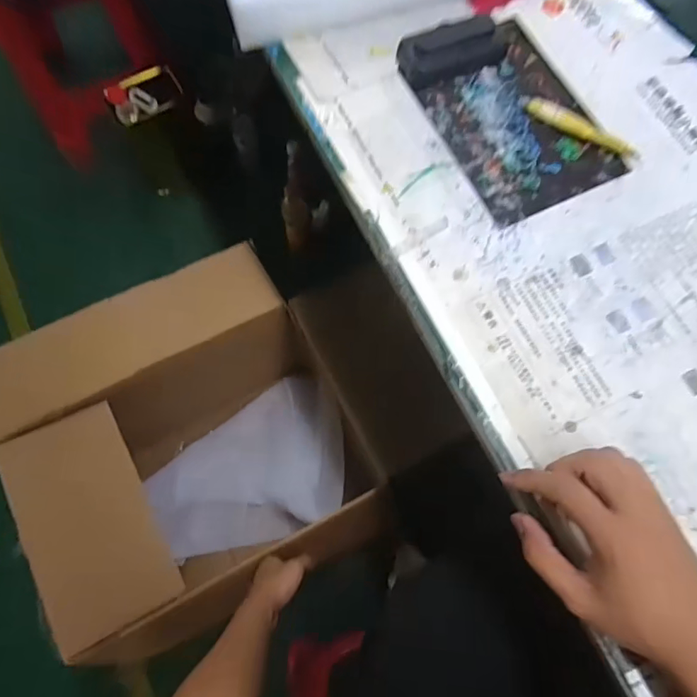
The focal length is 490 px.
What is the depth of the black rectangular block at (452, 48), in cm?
48.4
